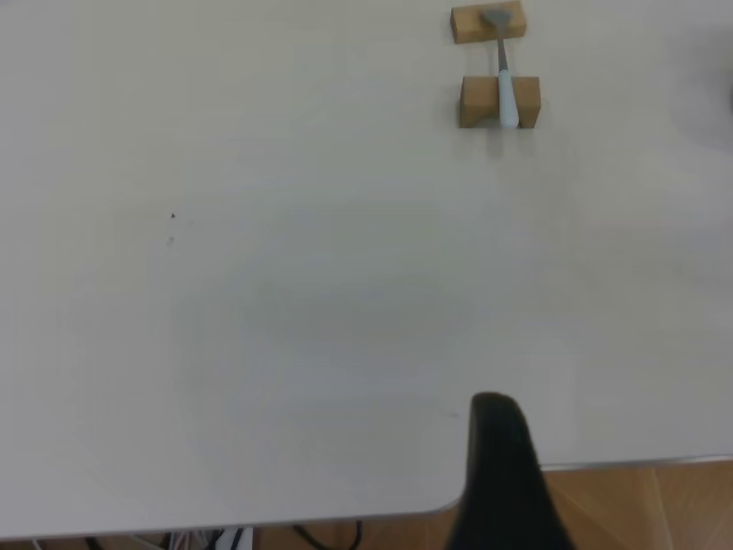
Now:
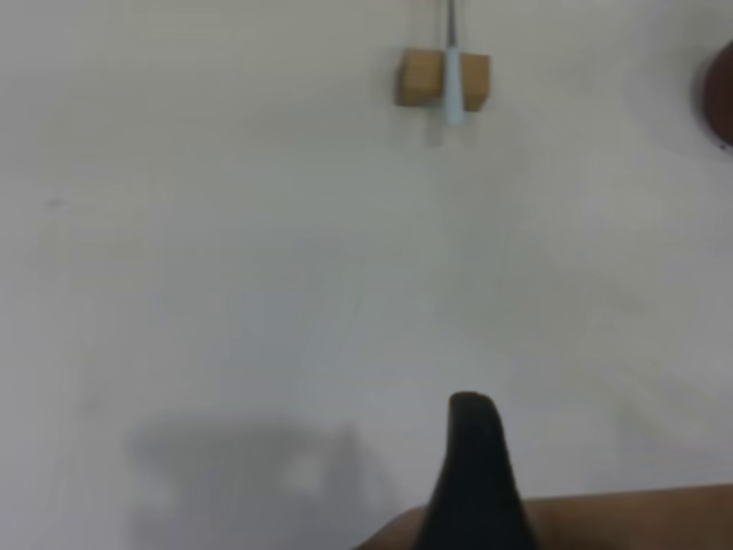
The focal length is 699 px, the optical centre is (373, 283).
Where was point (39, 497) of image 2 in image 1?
[145, 460]
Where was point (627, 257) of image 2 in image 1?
[688, 240]
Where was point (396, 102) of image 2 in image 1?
[458, 126]
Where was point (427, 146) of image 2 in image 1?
[488, 158]
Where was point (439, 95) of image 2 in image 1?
[496, 112]
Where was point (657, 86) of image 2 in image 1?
[699, 99]
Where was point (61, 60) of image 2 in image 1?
[178, 112]
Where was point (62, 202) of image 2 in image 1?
[175, 216]
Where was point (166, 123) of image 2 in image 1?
[262, 153]
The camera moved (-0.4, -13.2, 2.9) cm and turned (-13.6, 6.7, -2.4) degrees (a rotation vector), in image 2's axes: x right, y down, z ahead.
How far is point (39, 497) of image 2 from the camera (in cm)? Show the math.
In image 1: (145, 460)
Lens distortion: small
With the camera's turn undone = (145, 460) rotated by (13.6, -6.7, 2.4) degrees = (55, 283)
Disparity in y = 283 − 497 = -214 px
Pixels from centre = 283 − 283 = 0 px
Depth = (focal length × move down − pixels from centre × move ahead) ÷ disparity = (699 × (-13.2) − 0 × 2.9) ÷ (-214) = (-9226.8 − 0) ÷ (-214) = -9226.8 ÷ (-214) = 43.1 cm
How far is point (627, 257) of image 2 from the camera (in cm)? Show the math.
In image 1: (688, 240)
Lens distortion: small
With the camera's turn undone = (688, 240) rotated by (13.6, -6.7, 2.4) degrees = (609, 85)
Disparity in y = 85 − 257 = -172 px
Pixels from centre = 85 − 283 = -198 px
Depth = (focal length × move down − pixels from centre × move ahead) ÷ disparity = (699 × (-13.2) − (-198) × 2.9) ÷ (-172) = (-9226.8 − (-574.2)) ÷ (-172) = -8652.6 ÷ (-172) = 50.3 cm
